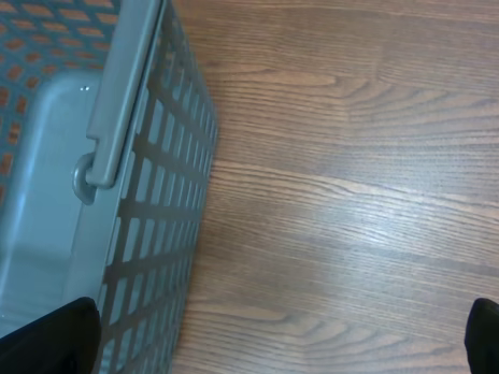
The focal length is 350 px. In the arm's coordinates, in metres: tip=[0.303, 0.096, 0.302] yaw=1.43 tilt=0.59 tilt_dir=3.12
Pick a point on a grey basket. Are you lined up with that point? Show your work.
Grey basket: pixel (75, 128)
Going straight down, the gripper lands at: (298, 258)
Error right in the image ≈ -0.282 m
Error up in the image ≈ 0.159 m
Image right, in the arm's axes = (cos(yaw), sin(yaw)) = (cos(1.43), sin(1.43)) = (0.140, 0.990)
Image up, in the arm's axes = (-sin(yaw), cos(yaw)) = (-0.990, 0.140)
Move = error right * image right + error up * image up = -0.282 * (0.140, 0.990) + 0.159 * (-0.990, 0.140) = (-0.197, -0.257) m
Target = tip + move = (0.303, 0.096) + (-0.197, -0.257) = (0.106, -0.161) m
Distance to move = sqrt((-0.197)^2 + (-0.257)^2) = 0.324 m
Lined up (within 0.02 m)? 0.324 >= 0.02, so no
